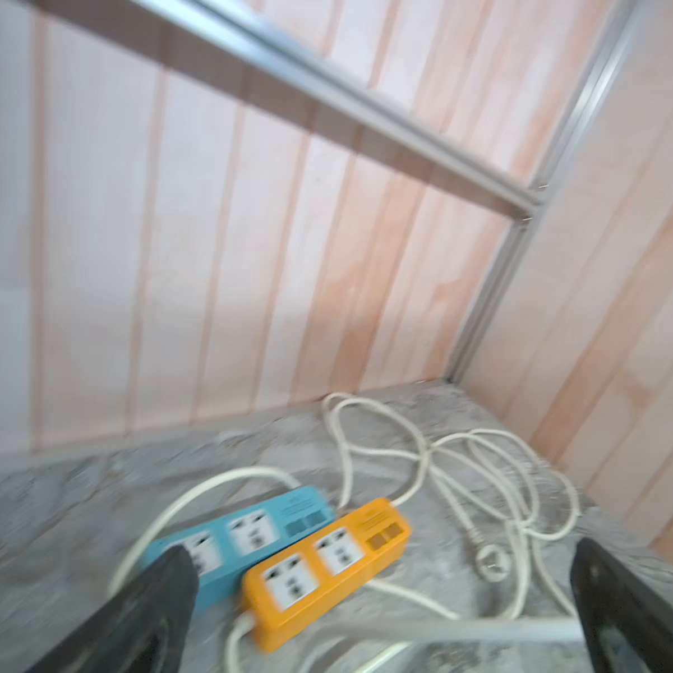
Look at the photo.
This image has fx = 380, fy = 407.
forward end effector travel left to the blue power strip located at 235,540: 151 mm.
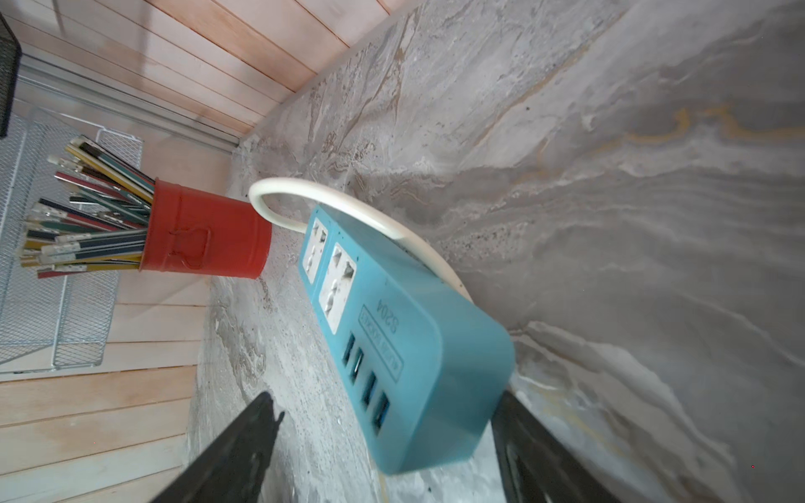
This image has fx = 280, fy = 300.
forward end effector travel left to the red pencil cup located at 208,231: 214 mm.
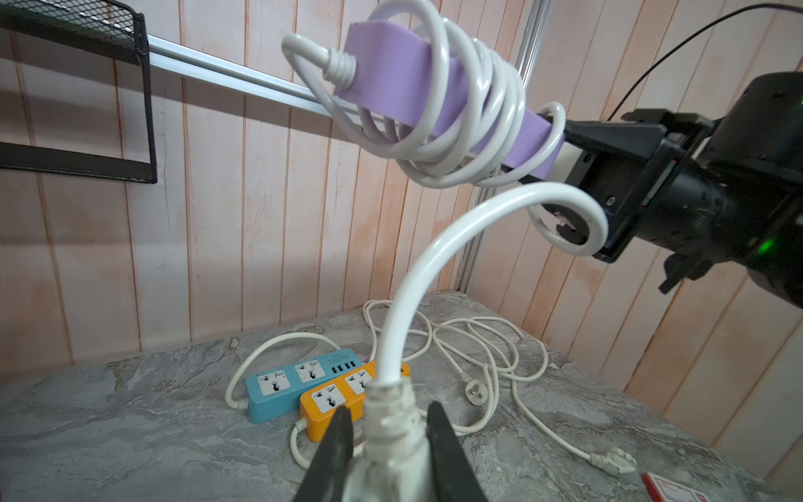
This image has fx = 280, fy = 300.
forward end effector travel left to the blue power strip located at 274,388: 191 mm.
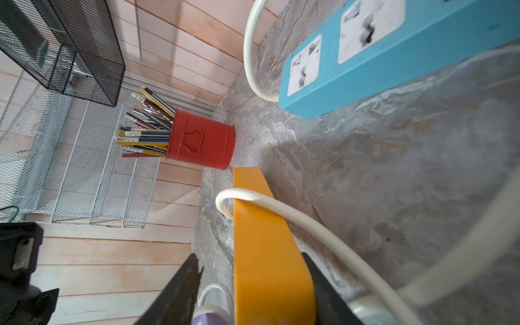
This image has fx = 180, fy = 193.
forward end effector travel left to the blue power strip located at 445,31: 22 mm.
